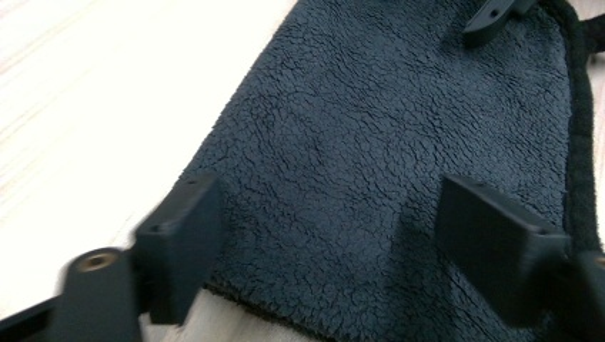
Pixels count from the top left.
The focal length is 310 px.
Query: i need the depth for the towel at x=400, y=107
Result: Approximately 13.3 centimeters
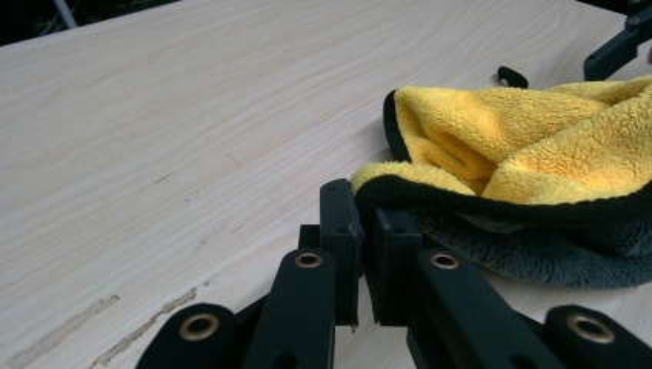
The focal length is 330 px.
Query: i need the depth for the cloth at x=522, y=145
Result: Approximately 17.9 centimeters
